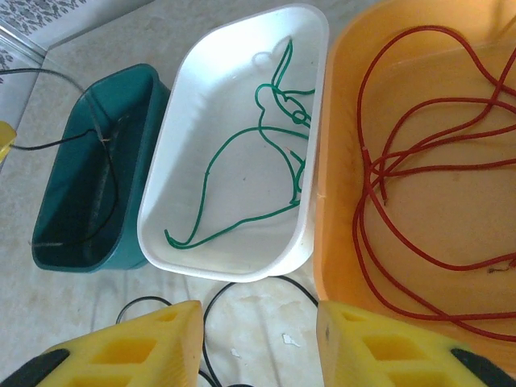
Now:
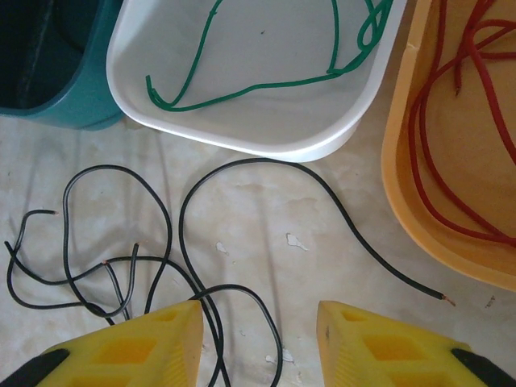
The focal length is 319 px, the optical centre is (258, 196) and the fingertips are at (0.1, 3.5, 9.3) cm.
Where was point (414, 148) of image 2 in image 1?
[360, 251]
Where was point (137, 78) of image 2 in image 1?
[159, 232]
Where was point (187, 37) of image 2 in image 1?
[193, 193]
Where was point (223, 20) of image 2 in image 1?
[216, 176]
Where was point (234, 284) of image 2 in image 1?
[246, 384]
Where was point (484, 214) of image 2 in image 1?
[426, 297]
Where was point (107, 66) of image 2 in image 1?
[138, 231]
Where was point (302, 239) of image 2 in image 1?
[295, 337]
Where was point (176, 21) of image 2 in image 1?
[182, 185]
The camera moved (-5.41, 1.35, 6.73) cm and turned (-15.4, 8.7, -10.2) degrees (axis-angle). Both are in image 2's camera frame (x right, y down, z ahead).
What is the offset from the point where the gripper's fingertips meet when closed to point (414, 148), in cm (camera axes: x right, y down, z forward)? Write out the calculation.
Match in image 1: (360, 251)
Lens distortion: small
With the camera's turn undone = (360, 251) rotated by (15.4, -8.7, 10.2) degrees = (304, 177)
Shift in x = 304 - 414 = -110 px
Pixels from centre = 304 - 258 = 46 px
Depth = (focal length · move right - pixels from centre · move ahead) / shift = (319 · (-5.41) - 46 · 6.73) / (-110) = (-1725.79 - 309.58) / (-110) = -2035.37 / (-110) = 18.5 cm
Right of the camera ≈ 9.2 cm
Down from the camera ≈ -2.8 cm
From the fingertips = (right, down, depth) - fingertips = (9.2, -2.8, 18.5) - (0.1, 3.5, 9.3) = (9.1, -6.3, 9.2) cm
If I closed now, would that point be between the fingertips? no
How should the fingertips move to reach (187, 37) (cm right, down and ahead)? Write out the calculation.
Match in image 1: (193, 193)
Lens distortion: small
With the camera's turn undone = (193, 193) rotated by (15.4, -8.7, 10.2) degrees = (146, 86)
Shift in y = 86 - 37 = 49 px
Pixels from centre = 86 - 196 = -110 px
Depth = (focal length · move down - pixels from centre · move ahead) / shift = (319 · 1.35 - (-110) · 6.73) / 49 = (430.65 - (-740.3)) / 49 = 1170.95 / 49 = 23.9 cm
Right of the camera ≈ -5.4 cm
Down from the camera ≈ -12.1 cm
From the fingertips = (right, down, depth) - fingertips = (-5.4, -12.1, 23.9) - (0.1, 3.5, 9.3) = (-5.5, -15.6, 14.6) cm
If I closed now, would that point be between the fingertips? no
